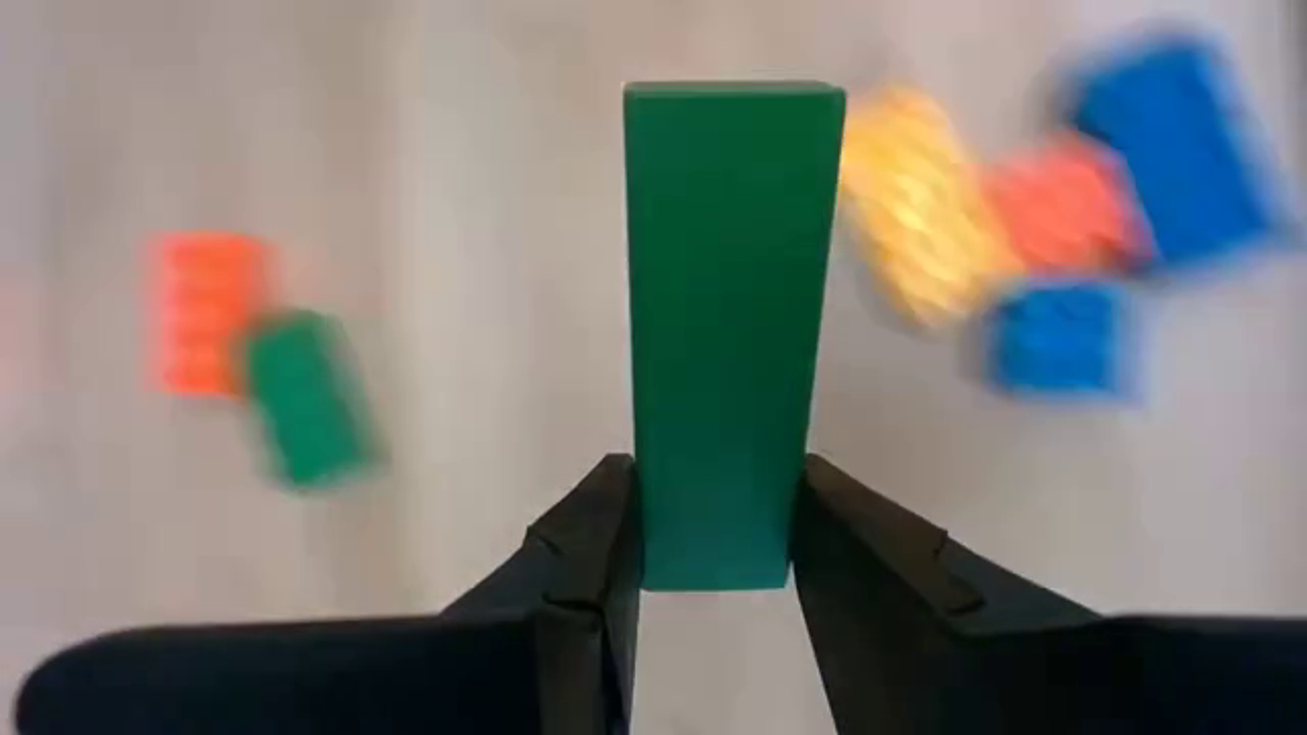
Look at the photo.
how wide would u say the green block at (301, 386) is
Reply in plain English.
The green block at (301, 386): about 3.3 cm.

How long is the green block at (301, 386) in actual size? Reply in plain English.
6.5 cm, roughly.

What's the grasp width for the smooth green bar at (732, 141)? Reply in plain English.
Probably around 2.3 cm.

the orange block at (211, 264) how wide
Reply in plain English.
Looks like 4.0 cm.

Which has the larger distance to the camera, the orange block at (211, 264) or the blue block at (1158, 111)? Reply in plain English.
The orange block is the farther one.

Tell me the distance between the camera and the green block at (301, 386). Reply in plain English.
Approximately 24.3 cm.

